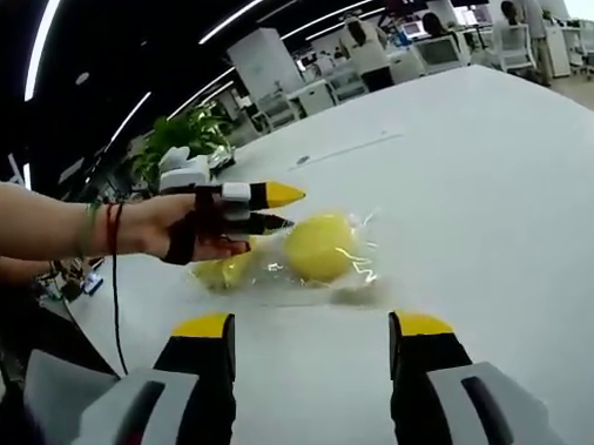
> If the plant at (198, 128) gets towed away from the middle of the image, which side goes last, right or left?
Right
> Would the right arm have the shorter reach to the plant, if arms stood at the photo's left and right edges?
No
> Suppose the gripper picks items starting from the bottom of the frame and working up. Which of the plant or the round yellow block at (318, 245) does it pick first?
The round yellow block
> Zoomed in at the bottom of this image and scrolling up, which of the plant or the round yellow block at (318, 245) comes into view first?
The round yellow block
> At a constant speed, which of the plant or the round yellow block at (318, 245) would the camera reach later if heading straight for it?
The plant
